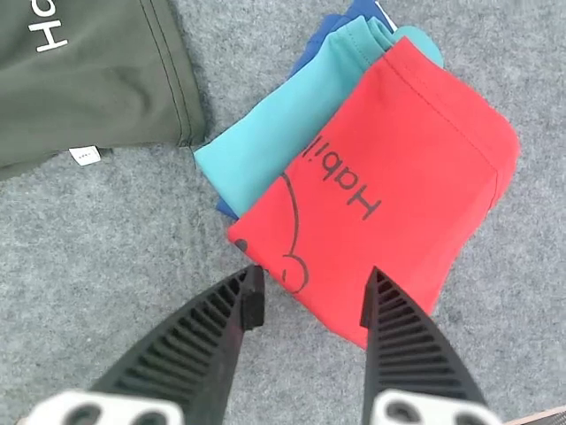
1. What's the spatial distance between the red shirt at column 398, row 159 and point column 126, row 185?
~0.183 m
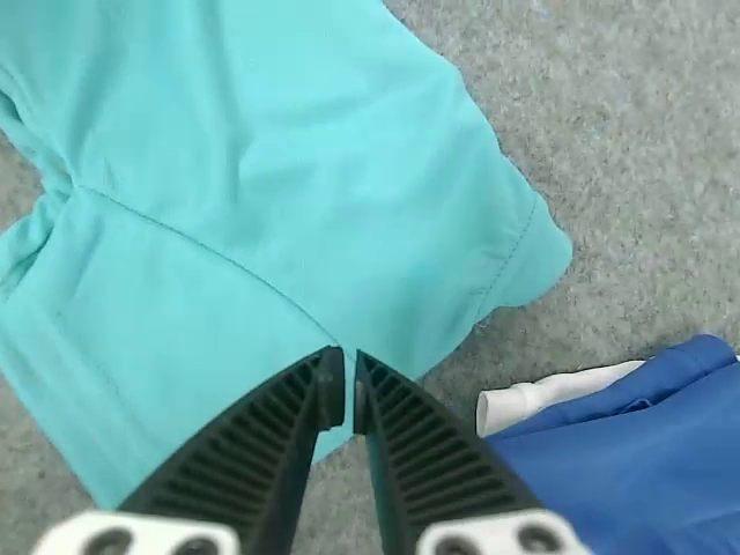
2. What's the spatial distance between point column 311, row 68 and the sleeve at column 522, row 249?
~0.113 m
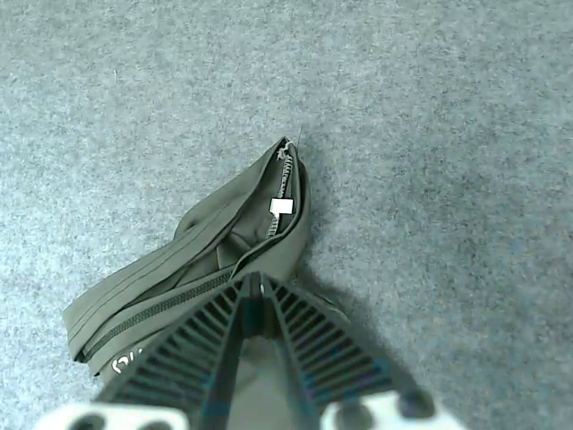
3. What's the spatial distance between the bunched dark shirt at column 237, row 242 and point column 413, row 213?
~0.139 m
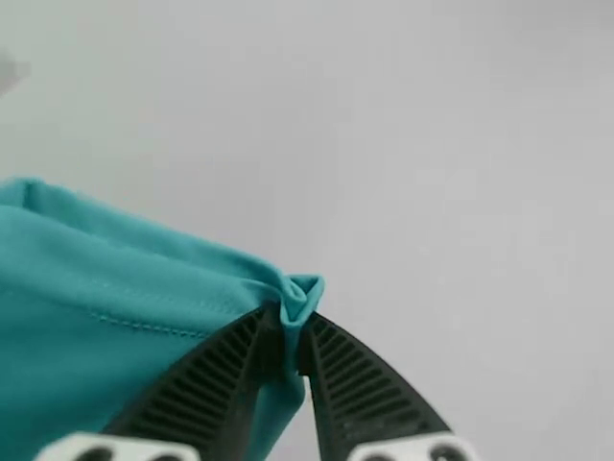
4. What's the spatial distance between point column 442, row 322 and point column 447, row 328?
~0.006 m
